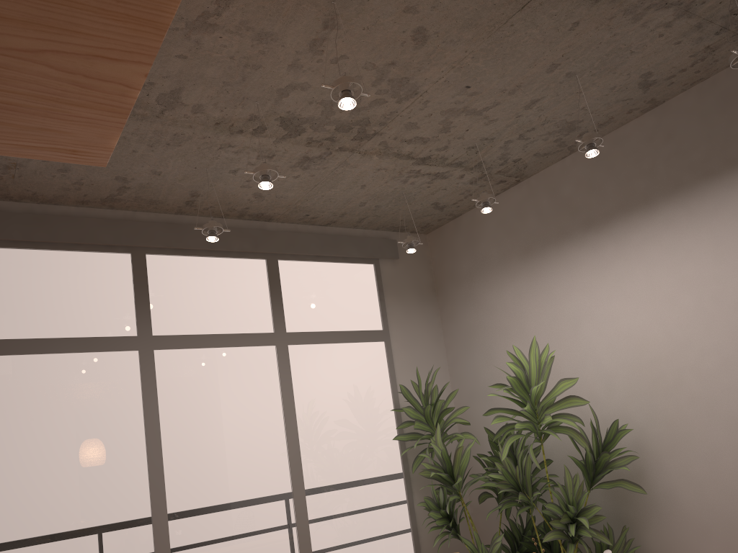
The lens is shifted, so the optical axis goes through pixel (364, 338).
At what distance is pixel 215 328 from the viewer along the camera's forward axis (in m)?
4.65

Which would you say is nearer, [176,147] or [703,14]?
[703,14]

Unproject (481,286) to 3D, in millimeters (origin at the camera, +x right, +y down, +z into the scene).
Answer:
(990, -439, 5361)

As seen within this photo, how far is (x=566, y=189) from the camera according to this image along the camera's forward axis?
4596 mm

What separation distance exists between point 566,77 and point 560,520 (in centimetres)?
254

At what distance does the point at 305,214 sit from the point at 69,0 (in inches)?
144

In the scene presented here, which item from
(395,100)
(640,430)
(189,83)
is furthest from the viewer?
(640,430)

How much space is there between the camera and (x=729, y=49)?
3438 millimetres

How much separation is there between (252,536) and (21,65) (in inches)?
140

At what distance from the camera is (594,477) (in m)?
4.02

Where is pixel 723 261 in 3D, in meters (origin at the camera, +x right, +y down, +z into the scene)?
(2.08, -0.44, 3.68)

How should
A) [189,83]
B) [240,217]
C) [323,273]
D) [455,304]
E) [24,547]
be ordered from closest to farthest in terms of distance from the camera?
[189,83], [24,547], [240,217], [323,273], [455,304]

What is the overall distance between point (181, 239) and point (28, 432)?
5.41ft

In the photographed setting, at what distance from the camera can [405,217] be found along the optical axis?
17.8 feet

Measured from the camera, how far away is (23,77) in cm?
163

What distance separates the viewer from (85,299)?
421 cm

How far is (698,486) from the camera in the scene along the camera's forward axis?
3842mm

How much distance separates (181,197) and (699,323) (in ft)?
11.3

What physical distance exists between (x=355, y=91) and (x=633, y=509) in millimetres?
3168

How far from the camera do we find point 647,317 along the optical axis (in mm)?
4091

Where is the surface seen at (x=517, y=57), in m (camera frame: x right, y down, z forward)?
(0.78, -1.43, 3.24)

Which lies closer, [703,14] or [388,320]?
[703,14]
